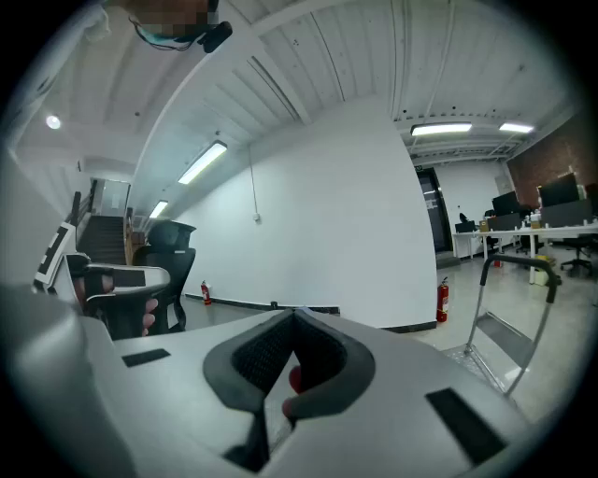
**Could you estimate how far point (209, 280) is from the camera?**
236cm

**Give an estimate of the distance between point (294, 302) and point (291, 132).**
217cm

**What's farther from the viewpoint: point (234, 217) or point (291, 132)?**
point (234, 217)

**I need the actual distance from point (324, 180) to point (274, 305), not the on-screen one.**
155cm

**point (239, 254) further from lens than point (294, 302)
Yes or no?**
yes

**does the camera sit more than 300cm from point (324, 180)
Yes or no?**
no

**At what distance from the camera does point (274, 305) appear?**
160cm

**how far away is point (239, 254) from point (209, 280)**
104cm

